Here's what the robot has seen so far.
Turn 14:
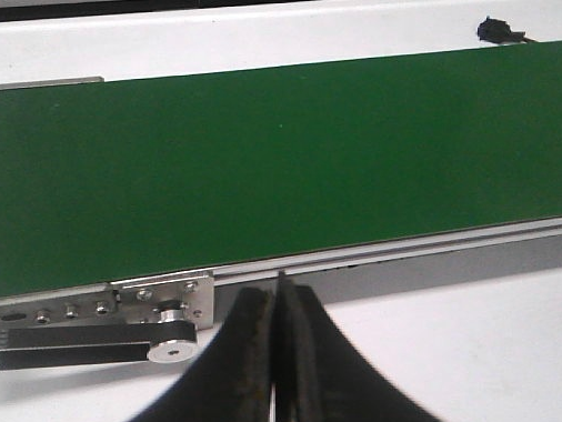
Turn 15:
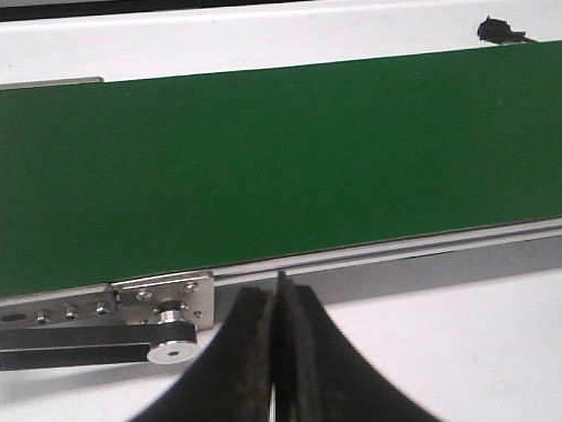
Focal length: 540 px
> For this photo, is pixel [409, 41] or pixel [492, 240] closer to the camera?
pixel [492, 240]
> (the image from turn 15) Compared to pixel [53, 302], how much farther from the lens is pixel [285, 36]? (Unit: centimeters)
23.2 cm
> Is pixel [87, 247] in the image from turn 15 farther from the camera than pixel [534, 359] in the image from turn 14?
nope
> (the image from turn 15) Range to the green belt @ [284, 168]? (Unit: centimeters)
32.9 cm
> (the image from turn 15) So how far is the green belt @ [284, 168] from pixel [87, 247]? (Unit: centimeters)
12.1 cm
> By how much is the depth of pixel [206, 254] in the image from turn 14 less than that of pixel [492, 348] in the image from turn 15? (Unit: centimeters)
5.3 cm
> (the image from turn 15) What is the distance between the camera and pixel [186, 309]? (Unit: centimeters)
30.3 cm
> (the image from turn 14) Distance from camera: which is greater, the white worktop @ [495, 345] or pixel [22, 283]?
the white worktop @ [495, 345]
